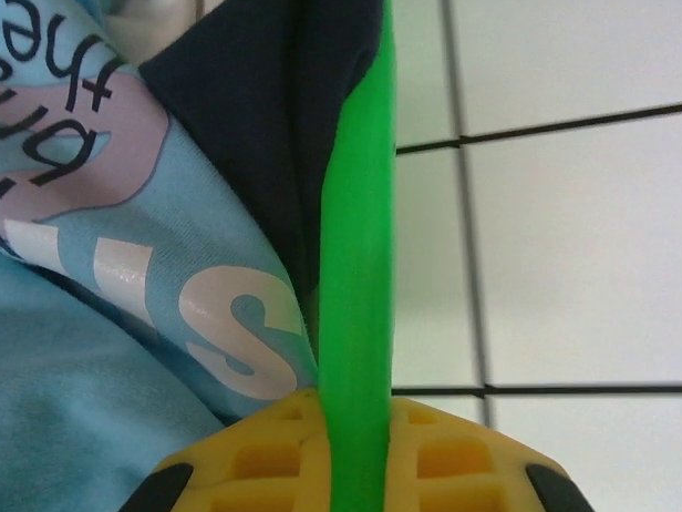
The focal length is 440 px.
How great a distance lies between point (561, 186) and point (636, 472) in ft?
0.34

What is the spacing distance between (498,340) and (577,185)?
0.217 ft

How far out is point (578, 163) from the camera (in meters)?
0.17

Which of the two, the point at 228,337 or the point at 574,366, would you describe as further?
the point at 574,366

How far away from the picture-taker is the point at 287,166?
0.285ft

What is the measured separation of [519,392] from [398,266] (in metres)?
0.07

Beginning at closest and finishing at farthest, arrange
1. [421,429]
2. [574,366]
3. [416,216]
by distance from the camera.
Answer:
[421,429] → [574,366] → [416,216]

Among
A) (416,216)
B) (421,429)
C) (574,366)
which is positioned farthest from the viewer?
(416,216)

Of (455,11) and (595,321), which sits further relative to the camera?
(455,11)

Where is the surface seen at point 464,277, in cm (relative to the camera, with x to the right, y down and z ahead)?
(4.9, 0.9, 17.3)

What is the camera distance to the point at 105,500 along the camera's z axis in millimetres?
97

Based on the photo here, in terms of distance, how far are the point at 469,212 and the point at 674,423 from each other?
100 millimetres

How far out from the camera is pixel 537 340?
16.1 centimetres

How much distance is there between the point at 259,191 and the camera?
89mm

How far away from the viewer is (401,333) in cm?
17.6

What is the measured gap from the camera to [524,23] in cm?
18.2

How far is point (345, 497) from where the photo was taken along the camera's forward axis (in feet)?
0.24

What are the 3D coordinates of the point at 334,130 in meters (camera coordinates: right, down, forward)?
(-0.001, -0.024, 0.082)

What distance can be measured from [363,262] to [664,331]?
131mm

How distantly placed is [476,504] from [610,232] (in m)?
0.14

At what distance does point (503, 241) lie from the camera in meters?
0.17

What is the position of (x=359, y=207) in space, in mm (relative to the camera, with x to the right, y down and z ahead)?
(3, -9, 81)
